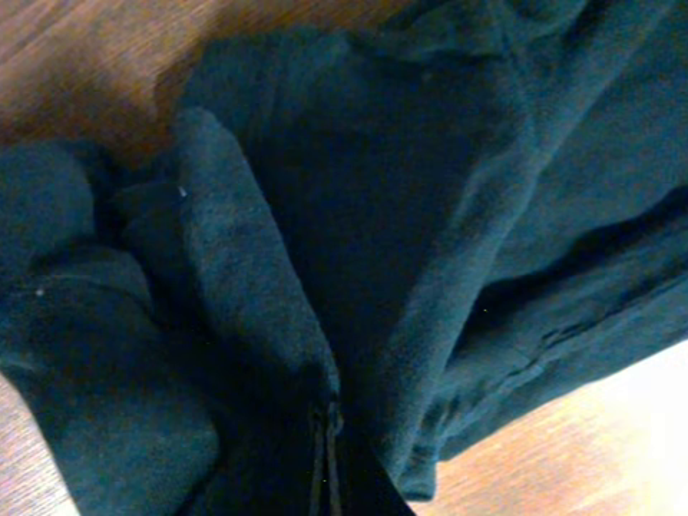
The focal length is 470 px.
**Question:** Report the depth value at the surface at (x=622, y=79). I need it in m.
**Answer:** 0.157 metres from the camera.

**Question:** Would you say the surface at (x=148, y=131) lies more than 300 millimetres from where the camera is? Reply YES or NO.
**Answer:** NO

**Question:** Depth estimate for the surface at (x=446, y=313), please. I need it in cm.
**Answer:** Maybe 13.5 centimetres.

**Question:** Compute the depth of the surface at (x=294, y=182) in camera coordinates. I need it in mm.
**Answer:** Close to 144 millimetres.

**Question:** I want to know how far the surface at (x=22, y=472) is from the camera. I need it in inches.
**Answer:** It's roughly 7.4 inches from the lens.

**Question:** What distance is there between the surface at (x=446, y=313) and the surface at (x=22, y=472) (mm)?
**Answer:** Roughly 188 millimetres.

